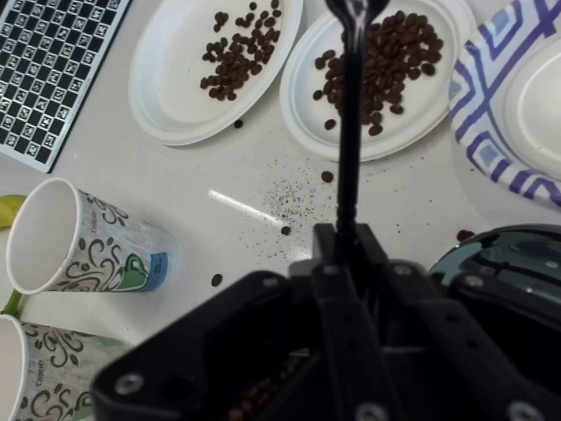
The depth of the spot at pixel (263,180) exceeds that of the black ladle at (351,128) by 21.4 cm.
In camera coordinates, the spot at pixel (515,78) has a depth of 27.6 cm.
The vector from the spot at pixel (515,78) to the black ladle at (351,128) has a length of 18.9 cm.
